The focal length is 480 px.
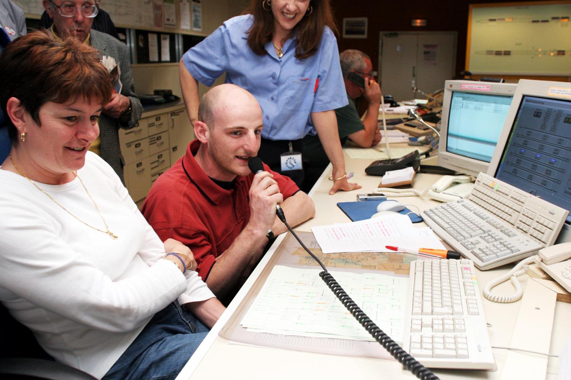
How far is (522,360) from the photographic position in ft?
2.73

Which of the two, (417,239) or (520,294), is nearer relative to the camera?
(520,294)

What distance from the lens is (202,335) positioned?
109 cm

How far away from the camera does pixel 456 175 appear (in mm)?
2080

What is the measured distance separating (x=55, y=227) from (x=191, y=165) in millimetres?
542

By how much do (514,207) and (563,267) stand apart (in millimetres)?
267

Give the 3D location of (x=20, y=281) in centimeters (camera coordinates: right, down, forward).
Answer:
(-47, 16, 85)

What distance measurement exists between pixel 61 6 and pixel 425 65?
634 centimetres

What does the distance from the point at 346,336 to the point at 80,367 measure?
0.55 m

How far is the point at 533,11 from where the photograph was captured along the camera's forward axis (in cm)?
615

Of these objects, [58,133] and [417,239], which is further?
[417,239]

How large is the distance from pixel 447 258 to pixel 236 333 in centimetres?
63

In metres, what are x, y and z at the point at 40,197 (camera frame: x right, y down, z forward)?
(-0.50, 0.01, 0.97)

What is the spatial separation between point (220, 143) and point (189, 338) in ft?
2.02

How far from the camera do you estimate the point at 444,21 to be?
714 cm

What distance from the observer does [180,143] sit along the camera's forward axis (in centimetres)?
465

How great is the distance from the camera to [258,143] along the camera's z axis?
1.51 m

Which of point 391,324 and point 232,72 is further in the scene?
point 232,72

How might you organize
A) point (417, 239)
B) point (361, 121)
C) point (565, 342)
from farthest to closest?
point (361, 121)
point (417, 239)
point (565, 342)

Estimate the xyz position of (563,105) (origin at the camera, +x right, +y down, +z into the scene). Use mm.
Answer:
(743, -226, 1270)

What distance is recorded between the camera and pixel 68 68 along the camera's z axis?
96 cm

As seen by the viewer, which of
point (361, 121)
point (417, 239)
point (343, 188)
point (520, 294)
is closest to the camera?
point (520, 294)

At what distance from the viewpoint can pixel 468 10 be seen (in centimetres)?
694
